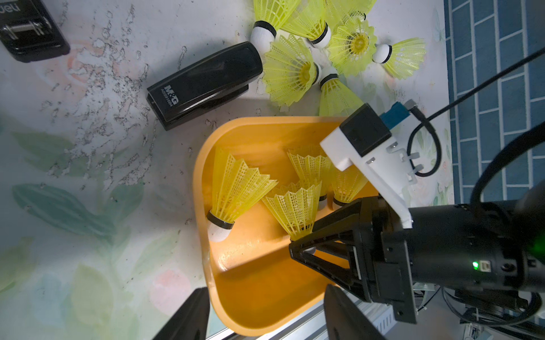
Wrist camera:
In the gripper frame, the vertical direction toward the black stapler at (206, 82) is up.
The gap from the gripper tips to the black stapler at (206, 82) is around 153 millimetres.
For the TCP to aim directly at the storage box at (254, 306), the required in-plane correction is 11 millimetres to the left and 85 millimetres down.
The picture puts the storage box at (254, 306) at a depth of 174 millimetres.
